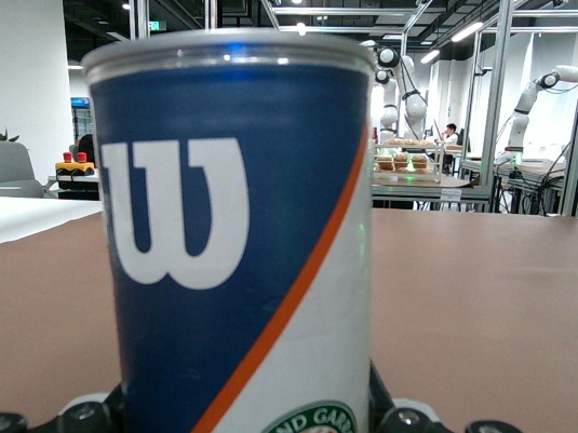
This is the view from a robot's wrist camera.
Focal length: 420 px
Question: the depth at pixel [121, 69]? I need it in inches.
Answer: 3.2 in

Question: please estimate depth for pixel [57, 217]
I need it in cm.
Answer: 93.7 cm

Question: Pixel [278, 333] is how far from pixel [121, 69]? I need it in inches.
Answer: 2.5 in

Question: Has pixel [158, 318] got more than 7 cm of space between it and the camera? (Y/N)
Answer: Y

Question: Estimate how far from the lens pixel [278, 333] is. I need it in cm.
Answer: 9.0 cm

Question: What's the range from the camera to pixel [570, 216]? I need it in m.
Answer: 1.089 m

